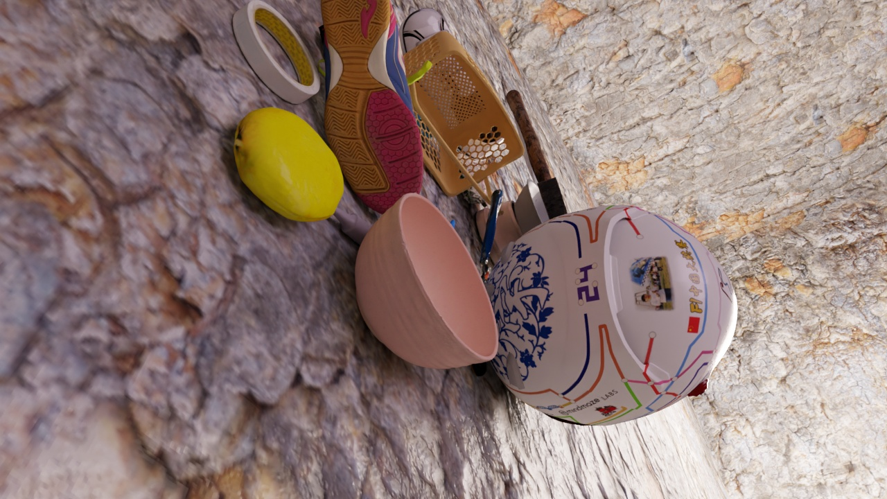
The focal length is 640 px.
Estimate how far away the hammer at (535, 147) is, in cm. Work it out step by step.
Edge pixels: (514, 90), (559, 215)
Actual size across the view: about 18.9 cm
Size in the image = sqrt((559 - 514)^2 + (215 - 90)^2) = 133 px
Distance from the camera = focal length * actual size / size in the image = 640 * 18.9 / 133 = 90.9 cm
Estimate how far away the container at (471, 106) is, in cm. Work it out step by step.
Edge pixels: (407, 52), (490, 198)
Actual size across the view: about 21.3 cm
Size in the image = sqrt((490 - 407)^2 + (198 - 52)^2) = 168 px
Distance from the camera = focal length * actual size / size in the image = 640 * 21.3 / 168 = 81.1 cm
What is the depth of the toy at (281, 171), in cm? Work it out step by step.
Edge pixels: (288, 111), (289, 219)
Actual size across the view: about 7.9 cm
Size in the image = sqrt((289 - 288)^2 + (219 - 111)^2) = 108 px
Distance from the camera = focal length * actual size / size in the image = 640 * 7.9 / 108 = 46.8 cm
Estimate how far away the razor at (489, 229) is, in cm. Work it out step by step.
Edge pixels: (498, 189), (481, 275)
Actual size across the view: about 11.0 cm
Size in the image = sqrt((498 - 481)^2 + (275 - 189)^2) = 88 px
Distance from the camera = focal length * actual size / size in the image = 640 * 11.0 / 88 = 80.0 cm
